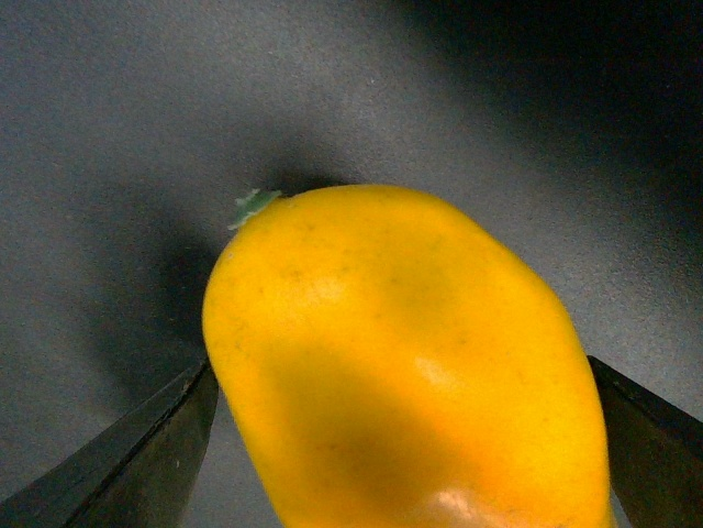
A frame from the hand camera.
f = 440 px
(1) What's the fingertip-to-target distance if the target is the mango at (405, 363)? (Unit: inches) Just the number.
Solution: 1.4
